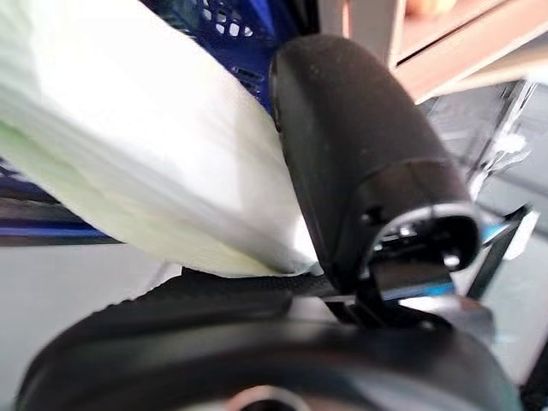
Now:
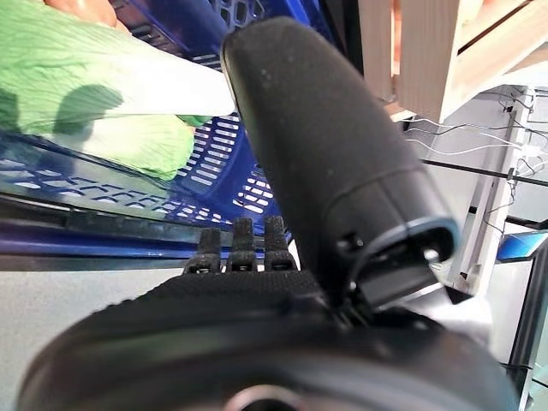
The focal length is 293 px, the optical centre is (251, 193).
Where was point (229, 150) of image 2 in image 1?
hidden
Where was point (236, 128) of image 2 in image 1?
hidden
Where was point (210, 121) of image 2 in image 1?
hidden
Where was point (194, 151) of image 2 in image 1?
hidden
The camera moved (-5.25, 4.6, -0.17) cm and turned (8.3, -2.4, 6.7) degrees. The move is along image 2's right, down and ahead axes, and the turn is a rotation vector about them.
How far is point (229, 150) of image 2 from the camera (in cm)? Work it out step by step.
Match in image 1: hidden, so can't triangulate
Estimated depth ~ 48.7 cm
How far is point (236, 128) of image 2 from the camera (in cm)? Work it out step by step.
Match in image 1: hidden, so can't triangulate
Estimated depth ~ 48.7 cm
